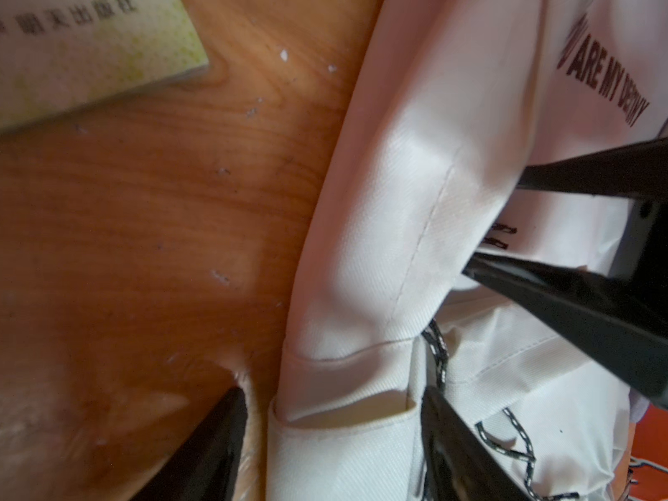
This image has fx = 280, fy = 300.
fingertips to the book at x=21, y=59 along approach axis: 10mm
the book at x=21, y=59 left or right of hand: Left
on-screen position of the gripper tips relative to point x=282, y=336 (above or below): Below
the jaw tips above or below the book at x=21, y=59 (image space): Below
